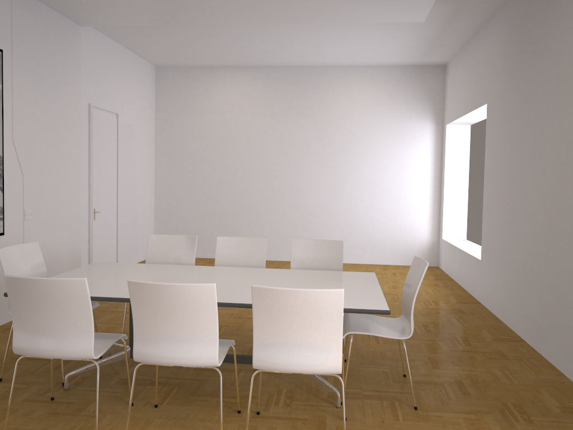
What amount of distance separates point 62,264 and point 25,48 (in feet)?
8.01

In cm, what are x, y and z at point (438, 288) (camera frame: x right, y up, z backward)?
(213, -117, -695)

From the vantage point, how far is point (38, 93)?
5346mm

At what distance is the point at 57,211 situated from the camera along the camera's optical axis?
576 cm

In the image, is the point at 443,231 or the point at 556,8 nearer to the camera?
the point at 556,8

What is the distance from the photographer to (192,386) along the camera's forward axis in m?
3.51

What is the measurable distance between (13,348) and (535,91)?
15.1ft

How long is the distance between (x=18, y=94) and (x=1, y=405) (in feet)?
10.3

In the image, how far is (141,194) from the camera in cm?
863

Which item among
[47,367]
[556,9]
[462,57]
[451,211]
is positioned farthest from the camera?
[451,211]

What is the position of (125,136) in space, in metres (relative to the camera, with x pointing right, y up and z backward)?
(-2.57, 1.08, -7.90)

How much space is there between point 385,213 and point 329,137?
1.67 meters

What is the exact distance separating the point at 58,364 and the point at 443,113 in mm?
7117

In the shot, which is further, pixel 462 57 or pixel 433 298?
pixel 462 57

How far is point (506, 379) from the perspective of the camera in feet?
12.2

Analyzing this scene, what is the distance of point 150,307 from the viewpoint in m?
2.63

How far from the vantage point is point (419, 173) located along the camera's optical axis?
8693 millimetres

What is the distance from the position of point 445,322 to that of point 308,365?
311cm

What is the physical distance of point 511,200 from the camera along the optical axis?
202 inches

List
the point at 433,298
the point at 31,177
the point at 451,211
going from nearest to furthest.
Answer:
the point at 31,177, the point at 433,298, the point at 451,211

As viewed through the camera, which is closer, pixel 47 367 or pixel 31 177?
pixel 47 367

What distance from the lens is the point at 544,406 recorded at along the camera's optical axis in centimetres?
330

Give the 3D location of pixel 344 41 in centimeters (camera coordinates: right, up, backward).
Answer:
(84, 237, -721)
